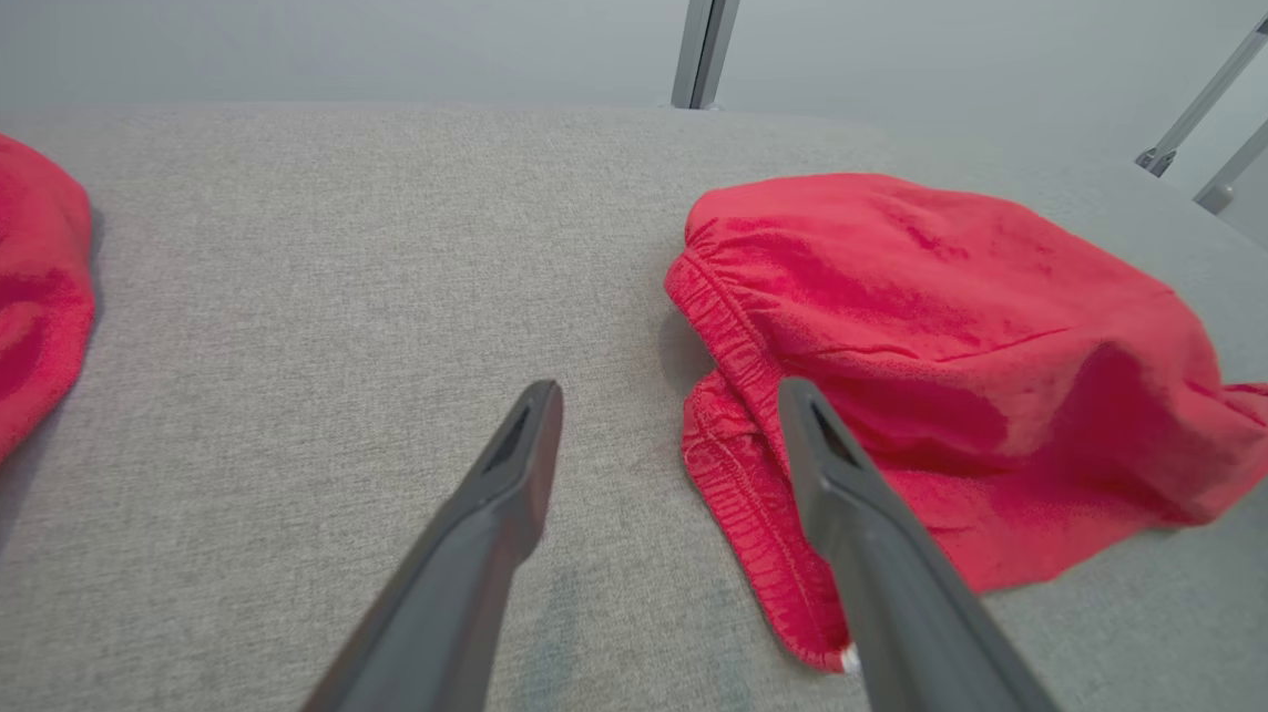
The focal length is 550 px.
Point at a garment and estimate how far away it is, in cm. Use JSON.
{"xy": [950, 311], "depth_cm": 17.6}
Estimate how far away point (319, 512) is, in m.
0.16
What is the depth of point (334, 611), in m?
0.15
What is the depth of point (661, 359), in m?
0.22
